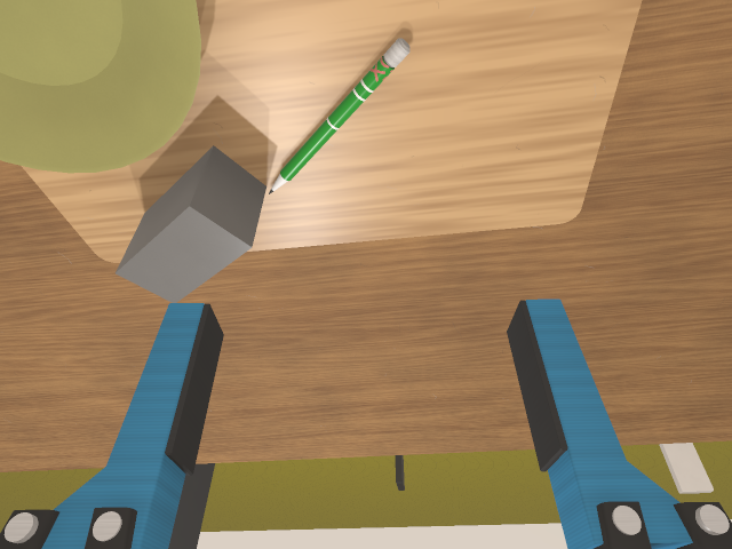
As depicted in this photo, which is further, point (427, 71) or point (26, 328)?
point (26, 328)

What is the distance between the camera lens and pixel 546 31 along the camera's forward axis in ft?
0.605

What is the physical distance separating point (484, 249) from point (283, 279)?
133mm

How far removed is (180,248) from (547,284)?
231 millimetres

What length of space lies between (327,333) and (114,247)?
15.8 centimetres

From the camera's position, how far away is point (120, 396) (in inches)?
17.41

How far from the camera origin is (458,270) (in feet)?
0.979

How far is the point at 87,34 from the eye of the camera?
0.183 metres

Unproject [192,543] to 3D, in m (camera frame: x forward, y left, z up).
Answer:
(1.973, 0.750, -1.165)

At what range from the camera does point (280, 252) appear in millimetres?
287

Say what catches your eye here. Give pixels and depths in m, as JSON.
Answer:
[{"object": "pen", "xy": [344, 110], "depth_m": 0.204}, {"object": "block", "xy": [195, 228], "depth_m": 0.206}]

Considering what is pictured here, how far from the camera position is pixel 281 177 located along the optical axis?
0.233 m

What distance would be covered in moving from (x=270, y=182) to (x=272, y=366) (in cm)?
20.2

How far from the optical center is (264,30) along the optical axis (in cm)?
18.5

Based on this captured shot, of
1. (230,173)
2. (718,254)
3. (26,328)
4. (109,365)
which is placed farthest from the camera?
(109,365)

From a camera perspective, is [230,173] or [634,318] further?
[634,318]

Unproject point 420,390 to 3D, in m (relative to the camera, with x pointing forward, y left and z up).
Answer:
(0.427, -0.051, -0.109)

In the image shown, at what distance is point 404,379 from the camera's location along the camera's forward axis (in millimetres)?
411
